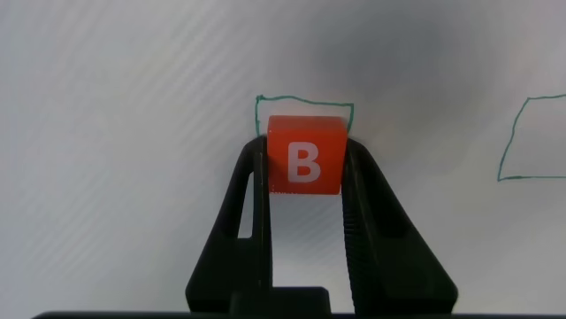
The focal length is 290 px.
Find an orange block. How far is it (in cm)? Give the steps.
Position in the image: (307, 138)
Endpoints: (306, 193), (307, 116)
Span in the image = sqrt((307 - 306)^2 + (193 - 116)^2) = 77 px
Actual span ≈ 3.1 cm
Distance from the camera = focal length * actual span / span in the image = 290 * 3.1 / 77 = 11.7 cm
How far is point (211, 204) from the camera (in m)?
0.139
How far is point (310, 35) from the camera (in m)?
0.105
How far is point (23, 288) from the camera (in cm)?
16.8
